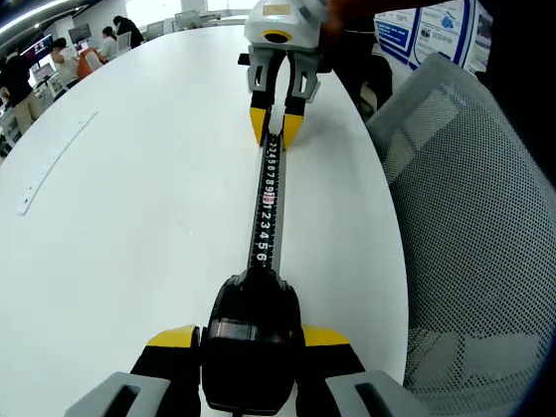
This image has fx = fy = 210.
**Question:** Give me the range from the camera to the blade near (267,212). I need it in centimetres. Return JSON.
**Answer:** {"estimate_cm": 20.7}

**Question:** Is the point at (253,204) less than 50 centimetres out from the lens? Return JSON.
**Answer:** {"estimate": true}

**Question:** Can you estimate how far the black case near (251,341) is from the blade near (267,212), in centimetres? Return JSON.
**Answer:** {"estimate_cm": 14.4}

